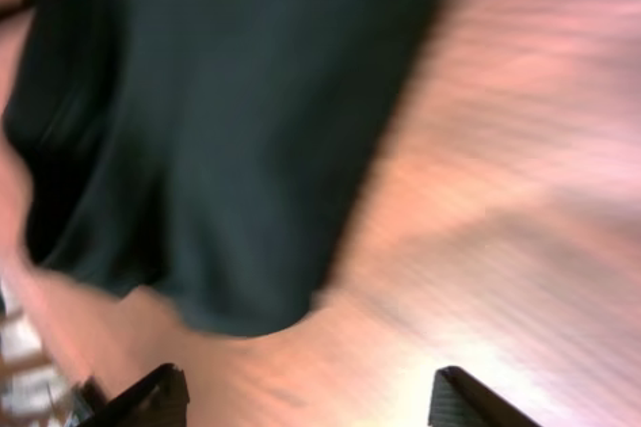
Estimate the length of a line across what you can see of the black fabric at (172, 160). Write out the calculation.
True size: about 13.9 cm
Edge pixels: (23, 160), (370, 160)
Size in the image = 370 - 23 = 347 px
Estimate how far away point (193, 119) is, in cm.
16.1
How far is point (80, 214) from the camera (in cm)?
16.6
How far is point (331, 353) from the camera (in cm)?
23.5
